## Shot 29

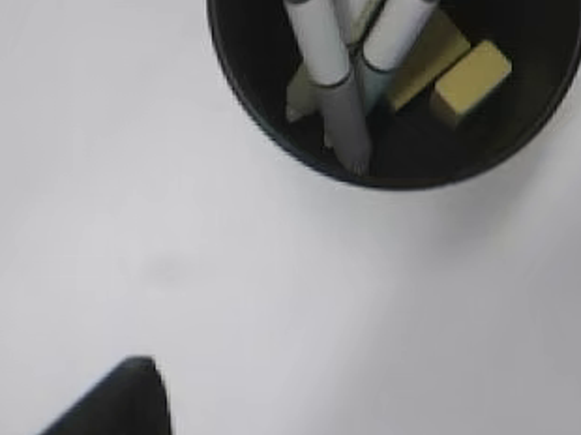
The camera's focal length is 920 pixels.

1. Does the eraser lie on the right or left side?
right
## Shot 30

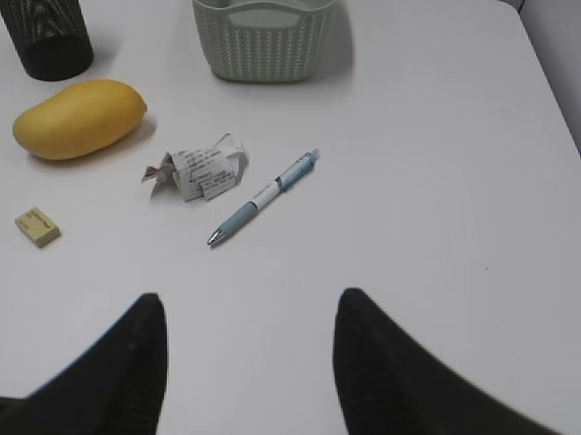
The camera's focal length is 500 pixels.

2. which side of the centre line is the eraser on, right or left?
left
